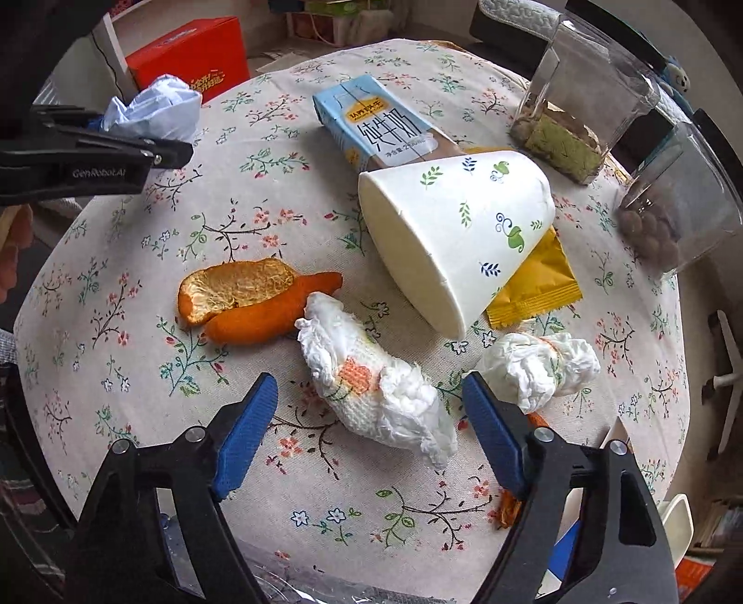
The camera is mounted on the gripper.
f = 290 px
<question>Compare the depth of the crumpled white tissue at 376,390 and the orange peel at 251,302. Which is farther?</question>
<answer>orange peel</answer>
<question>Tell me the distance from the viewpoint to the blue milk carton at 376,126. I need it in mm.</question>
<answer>150</answer>
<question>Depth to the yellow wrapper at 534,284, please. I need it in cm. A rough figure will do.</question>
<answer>14</answer>
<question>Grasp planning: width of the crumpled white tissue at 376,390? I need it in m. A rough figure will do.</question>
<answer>0.04</answer>
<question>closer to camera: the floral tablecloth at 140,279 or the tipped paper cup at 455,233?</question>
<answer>tipped paper cup</answer>
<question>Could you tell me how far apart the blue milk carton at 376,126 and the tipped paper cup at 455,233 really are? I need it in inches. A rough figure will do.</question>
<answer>4</answer>
